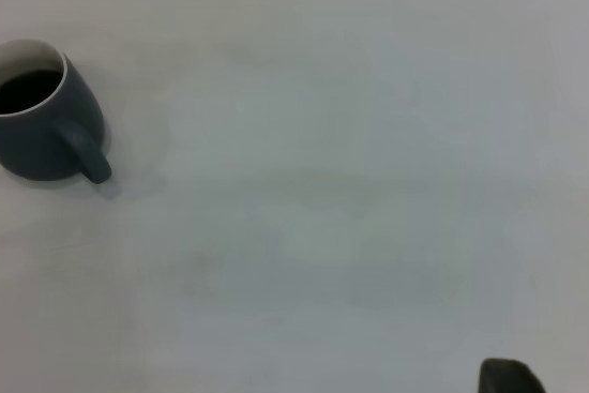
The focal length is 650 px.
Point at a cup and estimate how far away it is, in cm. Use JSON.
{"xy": [38, 125], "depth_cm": 49.6}
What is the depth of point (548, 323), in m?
0.50
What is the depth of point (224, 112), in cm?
59.4
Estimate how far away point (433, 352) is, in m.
0.48
